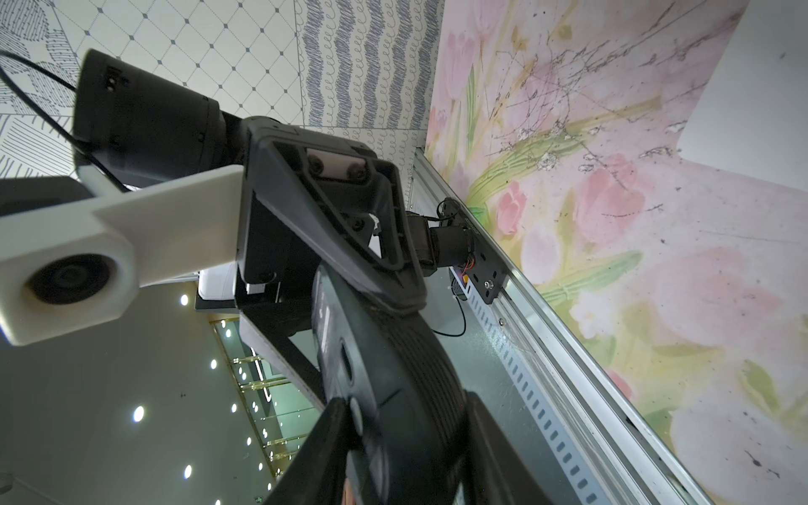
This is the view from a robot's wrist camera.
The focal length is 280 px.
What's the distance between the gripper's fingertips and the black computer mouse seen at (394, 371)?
2.7 cm
